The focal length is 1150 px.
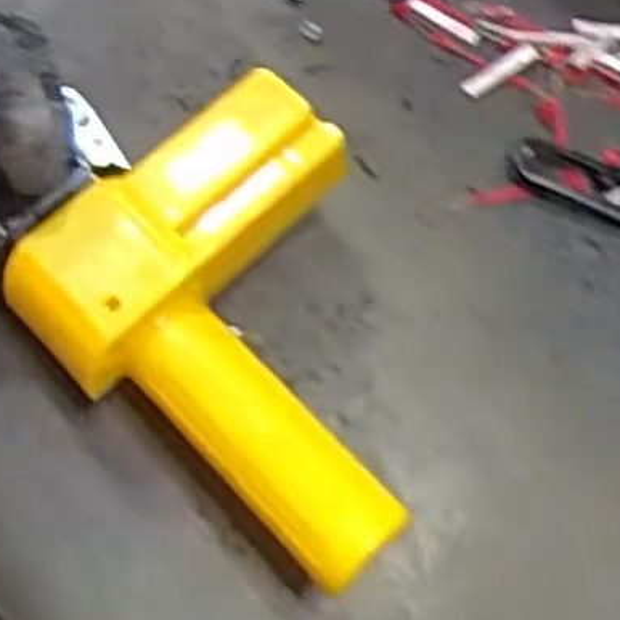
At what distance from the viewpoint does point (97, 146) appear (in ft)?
1.35

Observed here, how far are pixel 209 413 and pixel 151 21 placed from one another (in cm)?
17.5

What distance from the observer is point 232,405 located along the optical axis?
1.180 ft

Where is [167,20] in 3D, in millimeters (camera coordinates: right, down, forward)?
(-57, -116, 451)

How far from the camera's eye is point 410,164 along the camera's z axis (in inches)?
17.26

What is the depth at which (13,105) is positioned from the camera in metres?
0.35

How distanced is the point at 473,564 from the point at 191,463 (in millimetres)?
100

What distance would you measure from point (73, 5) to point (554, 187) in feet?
0.67

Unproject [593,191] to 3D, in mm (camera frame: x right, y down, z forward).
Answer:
(108, -45, 437)

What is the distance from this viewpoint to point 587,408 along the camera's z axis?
1.370 feet

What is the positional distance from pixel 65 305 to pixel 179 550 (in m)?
0.09

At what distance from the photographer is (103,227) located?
1.227 ft

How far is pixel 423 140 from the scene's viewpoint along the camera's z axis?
0.44 m

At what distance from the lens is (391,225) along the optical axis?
43.2 centimetres

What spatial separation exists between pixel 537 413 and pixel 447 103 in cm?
12.4

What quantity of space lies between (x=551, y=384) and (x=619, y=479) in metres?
0.04

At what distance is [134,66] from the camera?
0.45 metres

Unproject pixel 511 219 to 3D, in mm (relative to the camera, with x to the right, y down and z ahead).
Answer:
(76, -34, 435)
